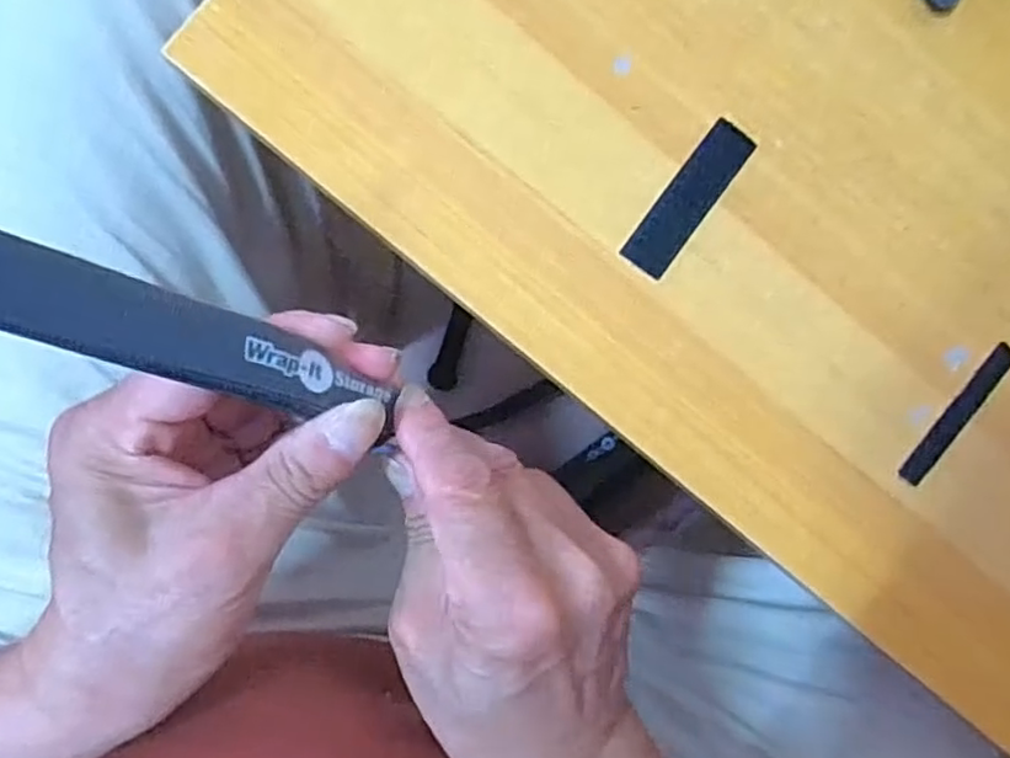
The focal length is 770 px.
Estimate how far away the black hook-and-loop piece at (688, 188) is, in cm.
30.6
